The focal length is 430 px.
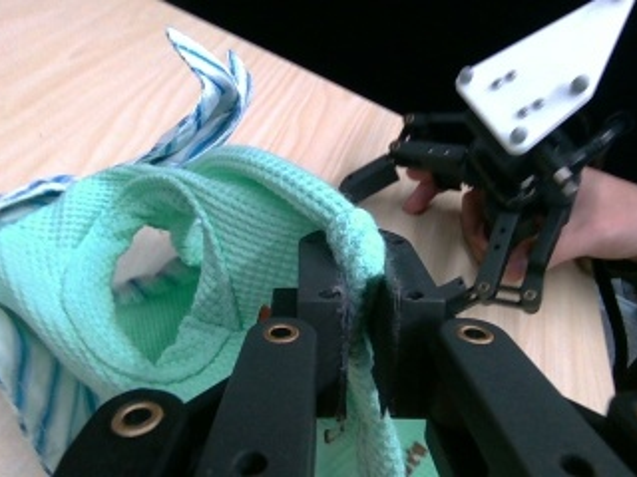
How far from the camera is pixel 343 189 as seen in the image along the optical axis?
0.288 m

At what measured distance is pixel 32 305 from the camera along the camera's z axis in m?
0.131

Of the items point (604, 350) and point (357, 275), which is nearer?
point (357, 275)

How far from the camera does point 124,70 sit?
1.046 feet

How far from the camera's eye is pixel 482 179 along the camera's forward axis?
0.826 feet

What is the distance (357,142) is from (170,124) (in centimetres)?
14.7

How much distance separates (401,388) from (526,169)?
183mm

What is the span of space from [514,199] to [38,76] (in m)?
0.312

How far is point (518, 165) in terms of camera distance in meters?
0.225

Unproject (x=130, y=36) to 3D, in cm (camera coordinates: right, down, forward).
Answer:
(-15.3, -16.4, 34.8)

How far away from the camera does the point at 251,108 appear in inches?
13.37

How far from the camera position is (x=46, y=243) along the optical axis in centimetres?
14.1

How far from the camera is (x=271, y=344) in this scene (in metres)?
0.068

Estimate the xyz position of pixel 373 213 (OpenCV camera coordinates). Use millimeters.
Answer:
(39, -18, 309)

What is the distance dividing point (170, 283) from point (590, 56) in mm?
215

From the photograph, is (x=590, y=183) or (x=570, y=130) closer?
(x=570, y=130)

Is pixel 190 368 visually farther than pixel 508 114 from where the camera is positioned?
No

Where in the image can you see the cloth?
(190, 259)
